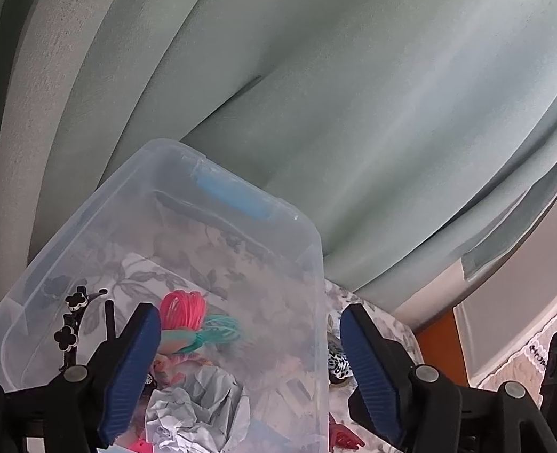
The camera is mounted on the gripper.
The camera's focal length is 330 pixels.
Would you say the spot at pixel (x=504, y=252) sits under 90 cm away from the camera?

yep

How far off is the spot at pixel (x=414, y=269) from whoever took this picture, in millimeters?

approximately 545 mm

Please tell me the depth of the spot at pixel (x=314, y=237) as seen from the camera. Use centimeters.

approximately 34.8 cm

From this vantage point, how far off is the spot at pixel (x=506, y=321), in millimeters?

approximately 469 mm

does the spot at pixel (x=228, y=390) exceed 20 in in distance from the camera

nope

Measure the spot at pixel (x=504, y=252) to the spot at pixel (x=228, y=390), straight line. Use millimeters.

approximately 468 mm

